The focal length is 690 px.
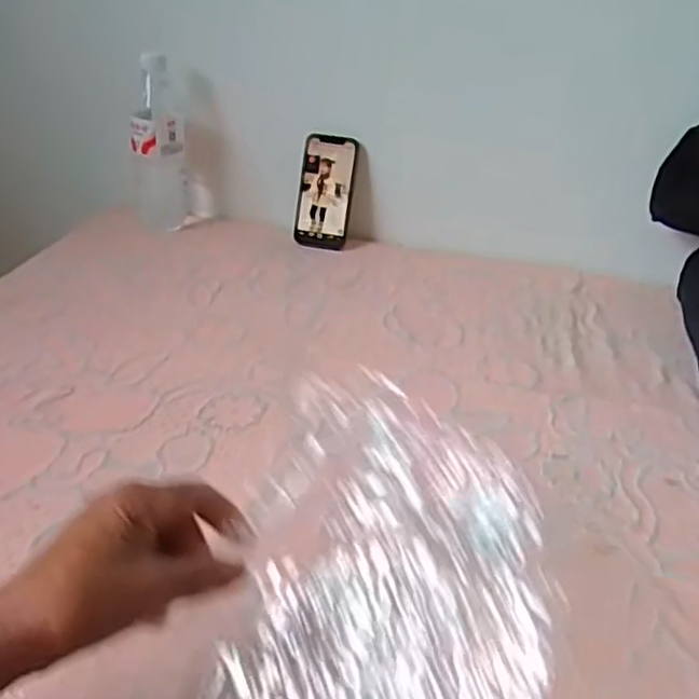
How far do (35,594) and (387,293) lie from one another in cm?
59.4

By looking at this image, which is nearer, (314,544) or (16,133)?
(314,544)

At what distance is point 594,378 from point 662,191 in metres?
0.270

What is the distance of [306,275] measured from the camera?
0.862 m

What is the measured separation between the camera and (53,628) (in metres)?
0.290

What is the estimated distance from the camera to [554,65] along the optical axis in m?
1.028

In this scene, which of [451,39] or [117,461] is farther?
[451,39]

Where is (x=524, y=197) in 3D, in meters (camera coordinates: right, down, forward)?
(0.275, -0.237, 1.084)

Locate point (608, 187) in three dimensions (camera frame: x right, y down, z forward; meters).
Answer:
(0.390, -0.244, 1.040)

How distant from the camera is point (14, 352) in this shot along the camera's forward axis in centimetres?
65.9

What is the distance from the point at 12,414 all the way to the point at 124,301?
0.215 m

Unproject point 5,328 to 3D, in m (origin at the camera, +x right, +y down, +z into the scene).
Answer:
(-0.344, -0.021, 0.692)

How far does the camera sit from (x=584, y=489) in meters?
0.562

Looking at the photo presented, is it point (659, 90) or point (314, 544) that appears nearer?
point (314, 544)

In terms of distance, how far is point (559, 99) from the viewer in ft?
3.410

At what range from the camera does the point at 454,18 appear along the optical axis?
102.4cm

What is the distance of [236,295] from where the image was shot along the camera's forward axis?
31.67 inches

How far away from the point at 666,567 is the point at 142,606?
1.204ft

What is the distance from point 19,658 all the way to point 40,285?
563 millimetres

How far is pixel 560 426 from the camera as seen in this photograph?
2.071ft

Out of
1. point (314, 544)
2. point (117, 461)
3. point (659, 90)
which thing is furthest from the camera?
point (659, 90)

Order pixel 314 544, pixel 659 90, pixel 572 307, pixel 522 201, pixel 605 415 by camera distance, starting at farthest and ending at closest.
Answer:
1. pixel 522 201
2. pixel 659 90
3. pixel 572 307
4. pixel 605 415
5. pixel 314 544

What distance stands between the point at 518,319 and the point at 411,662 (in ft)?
1.721
